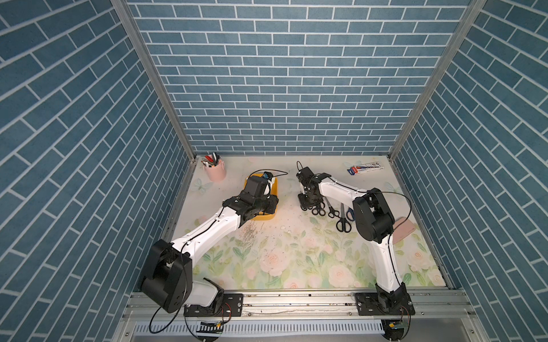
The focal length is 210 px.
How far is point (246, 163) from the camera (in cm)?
120.2
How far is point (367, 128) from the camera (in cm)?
112.0
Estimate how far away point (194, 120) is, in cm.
108.9
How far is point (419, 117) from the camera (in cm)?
103.8
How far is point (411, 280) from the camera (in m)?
0.812
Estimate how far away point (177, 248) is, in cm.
44.5
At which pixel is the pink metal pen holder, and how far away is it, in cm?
(217, 173), 109.2 cm
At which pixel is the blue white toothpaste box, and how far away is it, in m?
(368, 167), 1.162 m
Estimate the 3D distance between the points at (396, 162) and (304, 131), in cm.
60.3
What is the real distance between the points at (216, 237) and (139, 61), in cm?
78.4
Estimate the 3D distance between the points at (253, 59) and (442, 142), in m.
0.860
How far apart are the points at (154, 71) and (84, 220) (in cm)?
62.4
